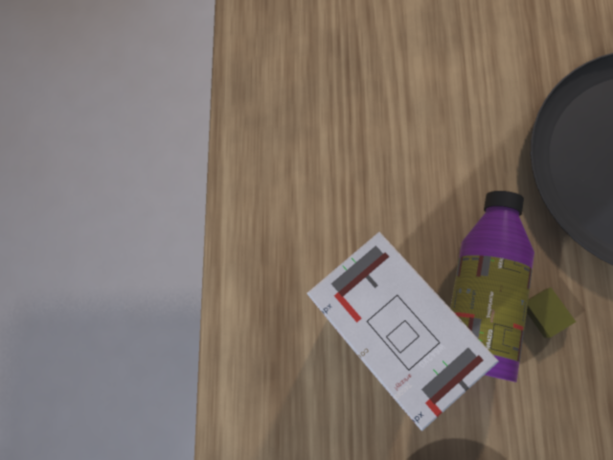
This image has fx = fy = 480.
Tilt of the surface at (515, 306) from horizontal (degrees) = 30
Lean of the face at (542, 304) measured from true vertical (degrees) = 90
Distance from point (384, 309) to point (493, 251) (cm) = 18
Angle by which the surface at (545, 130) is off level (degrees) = 20
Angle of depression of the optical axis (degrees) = 75
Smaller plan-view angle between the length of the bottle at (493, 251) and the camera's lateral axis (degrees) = 77
